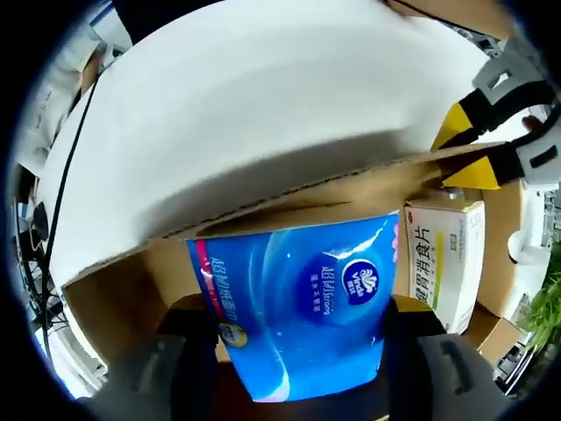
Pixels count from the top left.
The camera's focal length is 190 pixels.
From the lens, the small white medicine carton at pixel column 445, row 259 is about 92 millimeters away.
In camera coordinates, pixel column 327, row 162 has a depth of 127 millimeters.
Relative to the camera, pixel column 160, row 184 sits at a depth of 118 millimeters.
Seen from the camera, pixel column 271, row 130 lies at a depth of 122 millimeters.
Measured from the camera, pixel column 325, row 268 is 71 millimeters away.
distance from pixel column 271, row 130 to the small white medicine carton at pixel column 445, row 259 is roughly 153 millimeters
